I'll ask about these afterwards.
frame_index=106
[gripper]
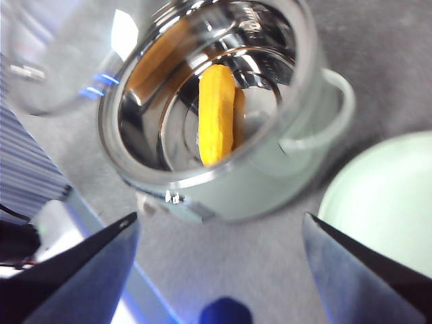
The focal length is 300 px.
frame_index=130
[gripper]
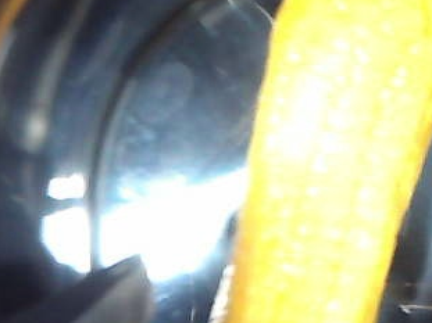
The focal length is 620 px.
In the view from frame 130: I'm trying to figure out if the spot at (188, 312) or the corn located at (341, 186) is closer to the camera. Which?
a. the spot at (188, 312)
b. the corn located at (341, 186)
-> b
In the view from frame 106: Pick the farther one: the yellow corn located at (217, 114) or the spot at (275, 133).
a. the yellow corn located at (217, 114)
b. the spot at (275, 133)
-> a
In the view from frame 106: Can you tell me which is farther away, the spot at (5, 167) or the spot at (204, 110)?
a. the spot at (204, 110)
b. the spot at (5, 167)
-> b
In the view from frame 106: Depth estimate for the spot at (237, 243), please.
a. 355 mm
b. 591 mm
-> a
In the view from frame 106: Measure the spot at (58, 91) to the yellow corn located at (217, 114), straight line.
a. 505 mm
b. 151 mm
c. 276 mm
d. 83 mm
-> a
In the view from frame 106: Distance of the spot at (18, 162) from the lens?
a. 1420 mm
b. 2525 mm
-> a
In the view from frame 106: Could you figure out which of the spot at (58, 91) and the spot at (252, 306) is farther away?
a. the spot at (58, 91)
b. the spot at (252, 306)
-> a
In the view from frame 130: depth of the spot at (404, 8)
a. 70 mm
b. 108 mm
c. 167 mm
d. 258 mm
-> b
